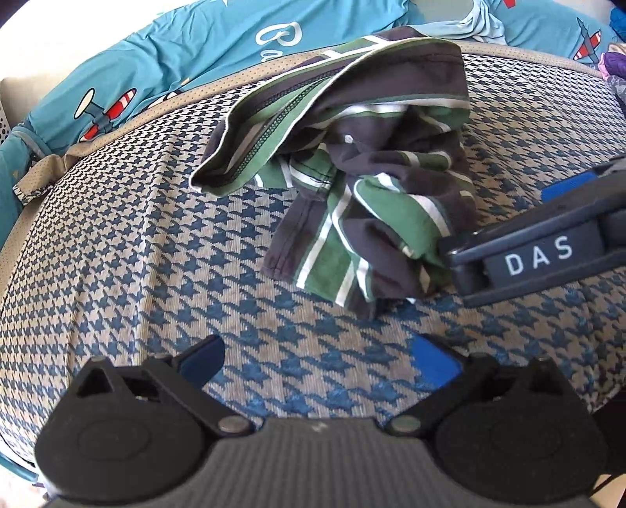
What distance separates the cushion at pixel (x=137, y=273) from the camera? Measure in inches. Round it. 9 in.
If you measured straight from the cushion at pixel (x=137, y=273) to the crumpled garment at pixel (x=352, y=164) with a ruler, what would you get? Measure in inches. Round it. 8 in.
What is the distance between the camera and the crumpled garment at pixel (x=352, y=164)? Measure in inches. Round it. 7 in.
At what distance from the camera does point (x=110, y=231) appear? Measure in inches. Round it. 10 in.
